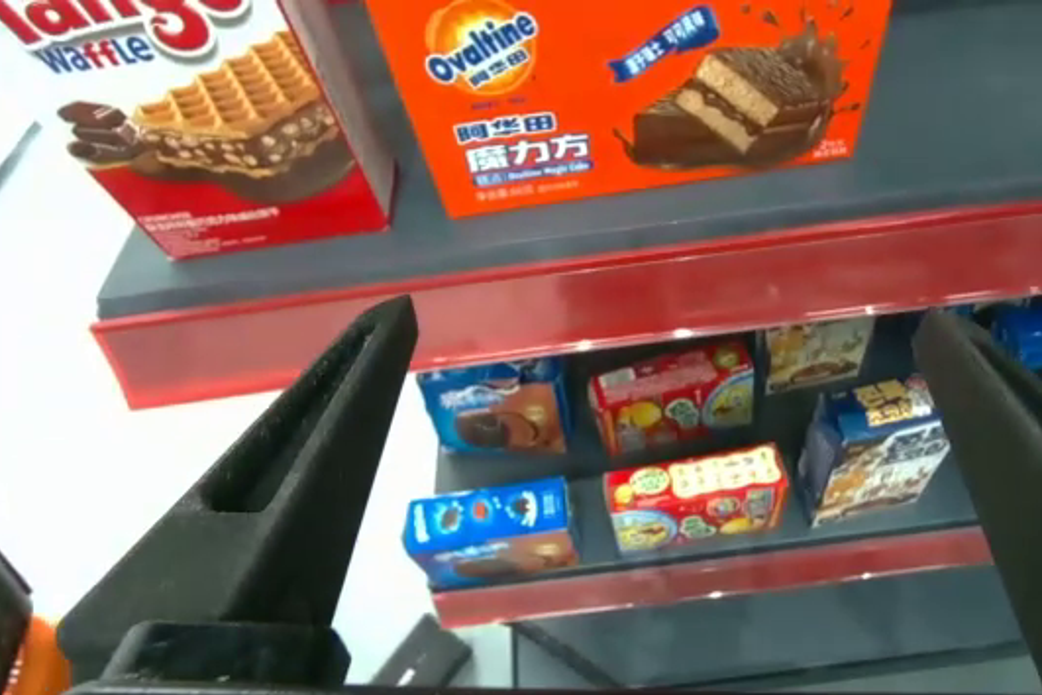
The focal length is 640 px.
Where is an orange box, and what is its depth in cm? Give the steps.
Pixel: (581, 99)
Endpoints: (407, 107), (864, 107)
Span in pixels = 864 − 407 = 457 px
Actual span ≈ 16.4 cm
Depth = focal length × actual span / span in pixels = 640 × 16.4 / 457 = 23.0 cm
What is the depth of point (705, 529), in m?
0.55
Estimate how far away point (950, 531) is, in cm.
55.6
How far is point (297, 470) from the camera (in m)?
0.09
